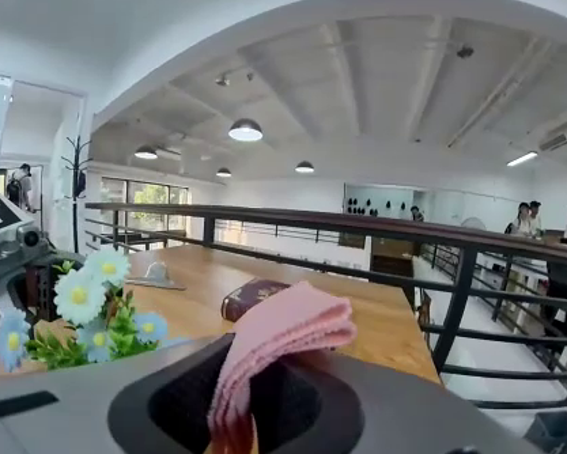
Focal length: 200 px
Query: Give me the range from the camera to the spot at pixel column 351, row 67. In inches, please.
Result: 120.0 in
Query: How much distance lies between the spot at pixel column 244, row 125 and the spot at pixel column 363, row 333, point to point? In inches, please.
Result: 115.1 in
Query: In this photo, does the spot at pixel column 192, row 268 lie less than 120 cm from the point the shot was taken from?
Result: Yes
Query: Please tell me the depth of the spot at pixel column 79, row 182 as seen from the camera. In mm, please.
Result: 1528 mm
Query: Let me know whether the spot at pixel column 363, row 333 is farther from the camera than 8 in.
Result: Yes
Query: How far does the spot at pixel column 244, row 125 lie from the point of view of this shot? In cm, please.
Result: 270.3 cm
